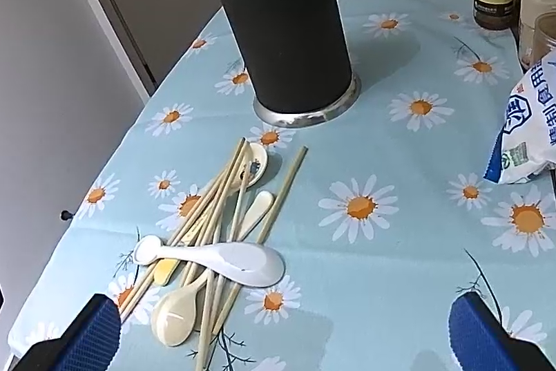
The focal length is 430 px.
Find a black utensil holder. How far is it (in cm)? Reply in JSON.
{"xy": [287, 30], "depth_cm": 36.0}
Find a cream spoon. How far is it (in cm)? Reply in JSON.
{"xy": [177, 316], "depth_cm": 30.2}
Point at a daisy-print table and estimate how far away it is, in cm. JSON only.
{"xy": [356, 278], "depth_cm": 30.0}
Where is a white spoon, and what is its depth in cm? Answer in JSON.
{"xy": [218, 258], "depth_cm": 31.7}
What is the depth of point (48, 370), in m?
0.07
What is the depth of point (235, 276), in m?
0.31
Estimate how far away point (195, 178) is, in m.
0.42
